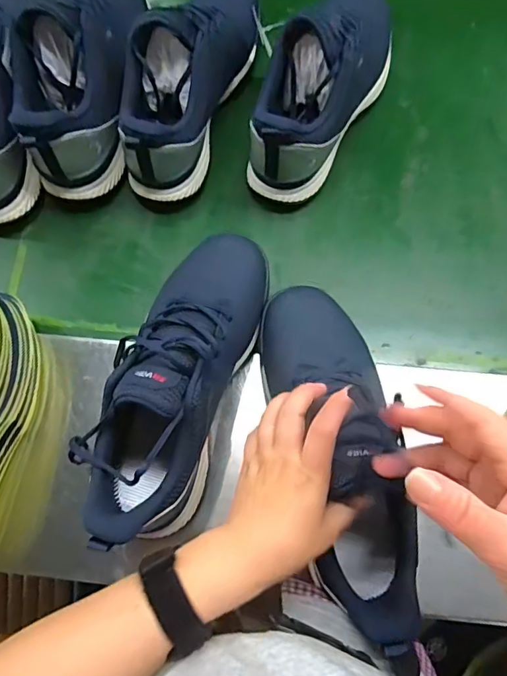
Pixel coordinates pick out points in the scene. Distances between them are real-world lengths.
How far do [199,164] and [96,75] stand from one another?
13.3 cm

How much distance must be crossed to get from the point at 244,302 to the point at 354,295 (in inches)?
6.04

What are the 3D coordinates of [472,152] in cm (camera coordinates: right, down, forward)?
(25.8, -21.8, 57.5)

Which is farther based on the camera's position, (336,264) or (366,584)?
(336,264)

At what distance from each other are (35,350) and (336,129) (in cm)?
39.2

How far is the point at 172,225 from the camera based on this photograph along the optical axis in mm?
584

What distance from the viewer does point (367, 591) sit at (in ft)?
1.320

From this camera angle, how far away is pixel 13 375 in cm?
45.4

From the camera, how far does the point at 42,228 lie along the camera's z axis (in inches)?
23.31

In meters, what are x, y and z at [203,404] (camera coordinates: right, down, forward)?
(-0.039, 0.052, 0.374)

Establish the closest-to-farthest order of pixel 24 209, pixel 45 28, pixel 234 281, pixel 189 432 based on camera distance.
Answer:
1. pixel 189 432
2. pixel 234 281
3. pixel 45 28
4. pixel 24 209

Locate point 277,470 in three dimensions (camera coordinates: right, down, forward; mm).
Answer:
(17, 90, 319)

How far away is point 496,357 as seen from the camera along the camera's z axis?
0.515 metres

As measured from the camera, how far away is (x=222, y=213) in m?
0.587

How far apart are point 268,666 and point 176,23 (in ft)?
1.740

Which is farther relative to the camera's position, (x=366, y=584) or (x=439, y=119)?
(x=439, y=119)

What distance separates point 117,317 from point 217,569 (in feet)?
1.098

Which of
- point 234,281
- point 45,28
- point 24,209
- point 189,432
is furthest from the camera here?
point 24,209

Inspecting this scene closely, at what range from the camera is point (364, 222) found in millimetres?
566

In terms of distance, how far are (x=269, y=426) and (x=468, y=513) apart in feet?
0.500

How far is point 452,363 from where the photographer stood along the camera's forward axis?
516mm

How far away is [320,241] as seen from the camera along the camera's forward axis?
562 millimetres
